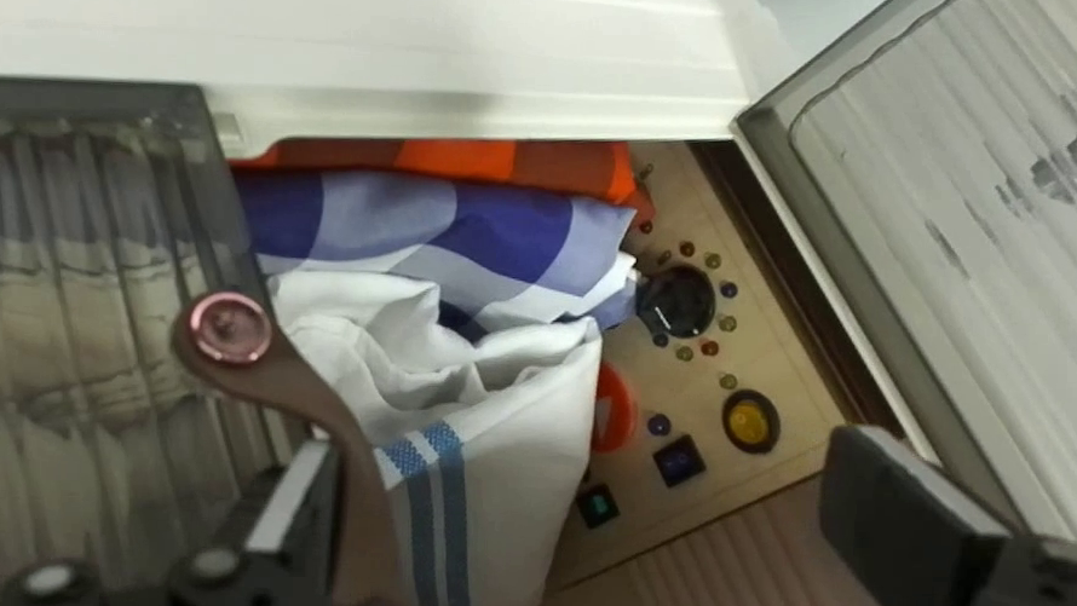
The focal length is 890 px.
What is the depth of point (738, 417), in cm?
31.1
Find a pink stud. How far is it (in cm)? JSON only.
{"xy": [229, 322], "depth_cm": 16.5}
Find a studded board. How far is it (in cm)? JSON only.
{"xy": [718, 410], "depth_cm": 31.8}
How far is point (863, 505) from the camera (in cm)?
14.6
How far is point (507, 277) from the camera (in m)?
0.30
